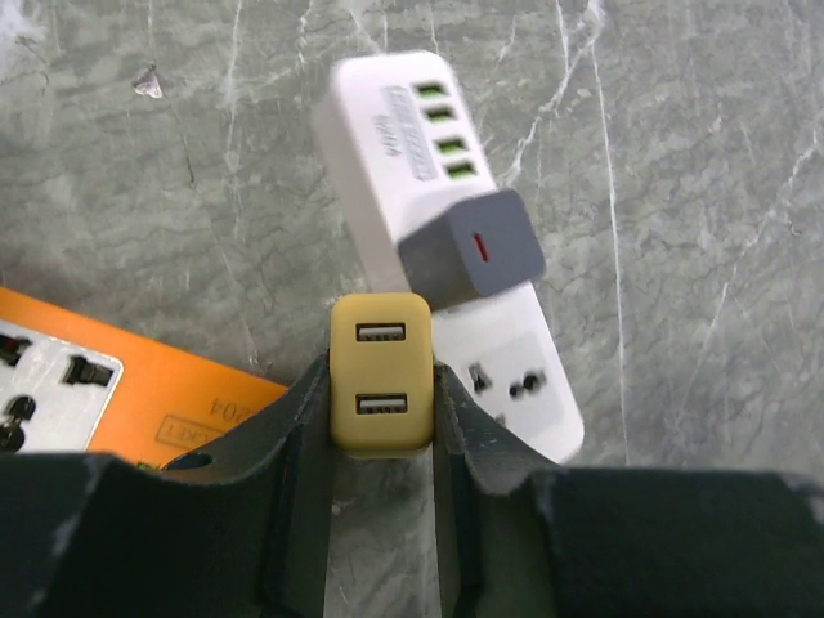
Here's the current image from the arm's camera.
At what distance from the camera does the orange power strip located at column 175, row 399 appear? Round it. Say it as you would aloud.
Answer:
thirteen centimetres
how long is the yellow plug located at column 381, row 372
Round it. Say it as you would aloud.
Answer:
four centimetres
Looking at this photo, what's the depth of the white power strip located at column 402, row 151? Round it. Say it as you would aloud.
Answer:
eighteen centimetres
